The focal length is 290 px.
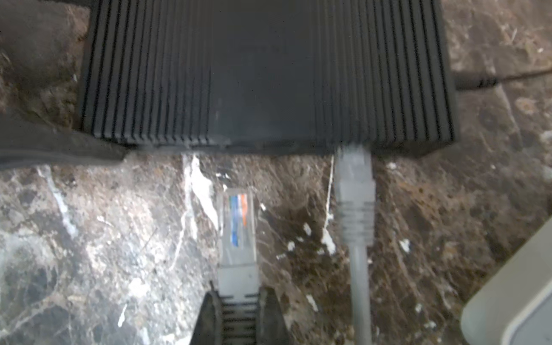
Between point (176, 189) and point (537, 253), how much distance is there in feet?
0.512

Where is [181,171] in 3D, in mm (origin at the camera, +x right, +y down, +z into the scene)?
(-48, -1, 140)

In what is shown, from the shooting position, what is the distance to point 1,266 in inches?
5.27

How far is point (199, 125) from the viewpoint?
0.100 m

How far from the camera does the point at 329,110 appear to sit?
0.336 ft

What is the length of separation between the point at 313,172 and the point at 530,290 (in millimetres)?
88

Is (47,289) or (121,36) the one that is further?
(47,289)

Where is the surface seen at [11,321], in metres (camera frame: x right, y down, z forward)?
(-0.130, 0.068, 0.132)

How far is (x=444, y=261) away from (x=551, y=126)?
7.8 cm

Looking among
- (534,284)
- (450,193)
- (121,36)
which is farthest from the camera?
(450,193)

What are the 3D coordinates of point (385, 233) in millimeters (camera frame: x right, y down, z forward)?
(48, 25, 142)

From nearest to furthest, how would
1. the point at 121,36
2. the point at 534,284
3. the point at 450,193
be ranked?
the point at 121,36 < the point at 534,284 < the point at 450,193

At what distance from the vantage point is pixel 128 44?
0.331ft

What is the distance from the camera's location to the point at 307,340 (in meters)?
0.137

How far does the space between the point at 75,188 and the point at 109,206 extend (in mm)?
21

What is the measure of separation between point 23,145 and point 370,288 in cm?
14.4

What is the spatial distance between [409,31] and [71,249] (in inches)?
6.97

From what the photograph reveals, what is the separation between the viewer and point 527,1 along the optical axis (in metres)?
0.153

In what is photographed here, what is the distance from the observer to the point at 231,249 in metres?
0.090

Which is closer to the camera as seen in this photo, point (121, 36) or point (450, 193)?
point (121, 36)

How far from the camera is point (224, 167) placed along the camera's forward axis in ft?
0.463

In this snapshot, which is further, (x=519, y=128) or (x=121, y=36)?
(x=519, y=128)

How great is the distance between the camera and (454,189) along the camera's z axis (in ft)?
0.474
